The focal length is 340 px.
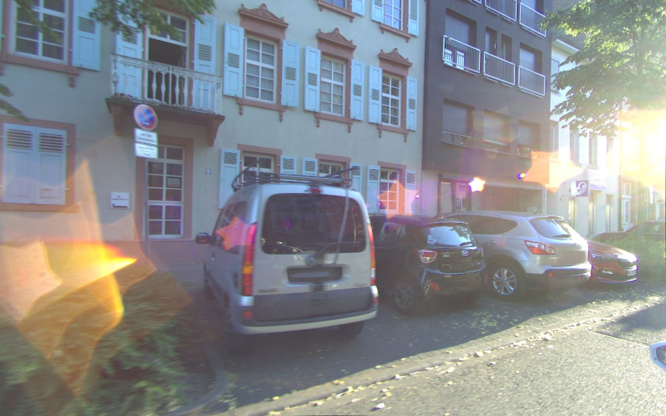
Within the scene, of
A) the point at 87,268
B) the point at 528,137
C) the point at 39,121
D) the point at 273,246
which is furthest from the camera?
the point at 528,137

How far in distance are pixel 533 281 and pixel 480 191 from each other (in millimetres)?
14948

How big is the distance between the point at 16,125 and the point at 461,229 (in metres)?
9.29

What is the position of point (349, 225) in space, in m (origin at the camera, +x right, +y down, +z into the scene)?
(0.16, 0.17, 3.90)

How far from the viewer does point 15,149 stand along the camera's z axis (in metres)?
7.31

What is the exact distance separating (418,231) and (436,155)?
884 cm

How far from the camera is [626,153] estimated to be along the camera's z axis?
22.7 meters

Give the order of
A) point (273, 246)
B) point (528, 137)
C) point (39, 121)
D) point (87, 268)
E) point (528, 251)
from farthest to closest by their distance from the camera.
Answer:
point (528, 137)
point (39, 121)
point (528, 251)
point (87, 268)
point (273, 246)

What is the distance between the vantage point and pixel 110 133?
8.19 metres

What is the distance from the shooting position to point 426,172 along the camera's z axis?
1349cm

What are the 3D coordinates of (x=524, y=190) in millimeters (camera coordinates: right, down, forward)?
(10060, -1035, 18174)

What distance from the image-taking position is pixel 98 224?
26.6 feet

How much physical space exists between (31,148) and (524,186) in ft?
63.5

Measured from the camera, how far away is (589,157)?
2038 cm

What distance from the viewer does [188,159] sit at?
9.05 meters

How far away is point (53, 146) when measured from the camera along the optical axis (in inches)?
300

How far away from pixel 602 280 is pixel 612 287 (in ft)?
2.79

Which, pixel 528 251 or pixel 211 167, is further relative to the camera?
pixel 211 167

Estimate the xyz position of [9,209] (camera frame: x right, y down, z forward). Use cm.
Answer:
(-697, -1, 730)

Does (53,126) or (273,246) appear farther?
(53,126)

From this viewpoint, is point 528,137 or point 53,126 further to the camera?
point 528,137

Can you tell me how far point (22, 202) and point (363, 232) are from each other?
7.97 m

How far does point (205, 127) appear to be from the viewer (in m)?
9.21
